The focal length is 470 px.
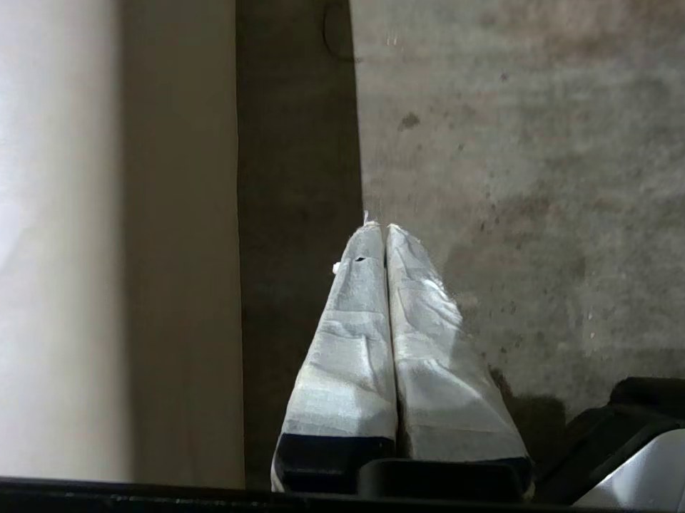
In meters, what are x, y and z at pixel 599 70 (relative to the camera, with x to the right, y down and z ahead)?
(0.339, -0.247, 0.612)

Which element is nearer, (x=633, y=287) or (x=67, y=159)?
(x=67, y=159)

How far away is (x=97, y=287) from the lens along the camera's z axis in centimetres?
19.2

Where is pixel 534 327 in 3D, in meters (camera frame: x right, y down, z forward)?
(0.243, 0.090, 0.585)

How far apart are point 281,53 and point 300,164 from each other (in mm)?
159

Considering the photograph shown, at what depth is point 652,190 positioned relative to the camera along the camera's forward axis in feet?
1.949

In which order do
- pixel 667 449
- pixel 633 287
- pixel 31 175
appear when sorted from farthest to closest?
pixel 633 287 > pixel 667 449 > pixel 31 175

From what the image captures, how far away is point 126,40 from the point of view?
0.699ft

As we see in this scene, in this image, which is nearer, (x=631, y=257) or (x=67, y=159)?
(x=67, y=159)

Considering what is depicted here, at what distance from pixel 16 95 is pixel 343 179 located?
17.78 inches

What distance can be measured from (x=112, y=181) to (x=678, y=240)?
2.148ft

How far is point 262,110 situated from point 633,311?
547 mm

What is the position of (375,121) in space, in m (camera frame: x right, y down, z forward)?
(0.044, -0.180, 0.619)

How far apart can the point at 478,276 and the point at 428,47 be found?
1.034 feet

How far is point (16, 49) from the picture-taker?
0.185 metres

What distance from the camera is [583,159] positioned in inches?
23.70

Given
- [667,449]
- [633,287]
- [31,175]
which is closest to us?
[31,175]

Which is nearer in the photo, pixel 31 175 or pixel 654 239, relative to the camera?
pixel 31 175

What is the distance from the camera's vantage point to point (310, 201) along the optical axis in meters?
0.612

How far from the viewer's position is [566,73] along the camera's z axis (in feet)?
2.014

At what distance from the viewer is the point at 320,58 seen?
631 millimetres

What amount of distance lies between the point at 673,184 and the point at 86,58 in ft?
2.188

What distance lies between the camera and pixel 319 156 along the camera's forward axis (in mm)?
618
